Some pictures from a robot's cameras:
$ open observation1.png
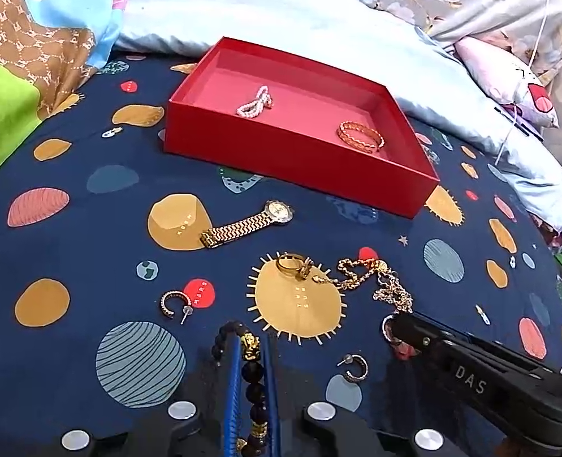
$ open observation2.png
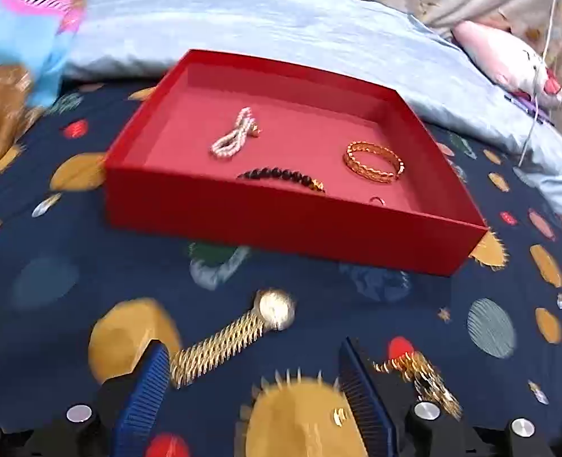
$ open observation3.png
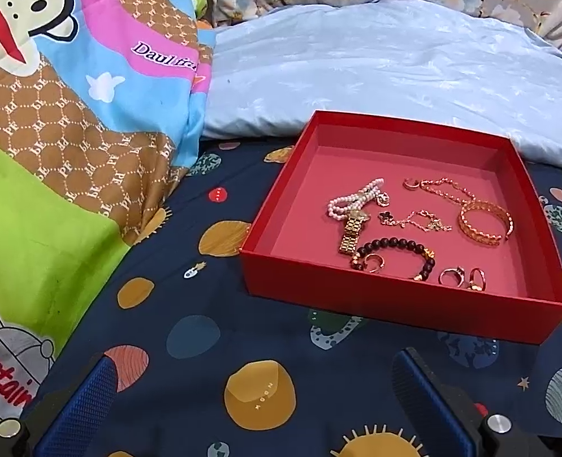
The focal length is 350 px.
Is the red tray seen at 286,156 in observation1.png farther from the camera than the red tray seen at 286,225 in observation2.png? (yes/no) yes
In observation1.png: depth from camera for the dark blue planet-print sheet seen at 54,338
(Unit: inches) approximately 5.9in
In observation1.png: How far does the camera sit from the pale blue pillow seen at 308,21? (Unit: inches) approximately 28.1in
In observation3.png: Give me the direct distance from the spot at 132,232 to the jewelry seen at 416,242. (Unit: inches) approximately 10.9in
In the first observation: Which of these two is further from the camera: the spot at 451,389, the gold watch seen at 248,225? the gold watch seen at 248,225
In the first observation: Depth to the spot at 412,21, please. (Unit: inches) approximately 43.2in
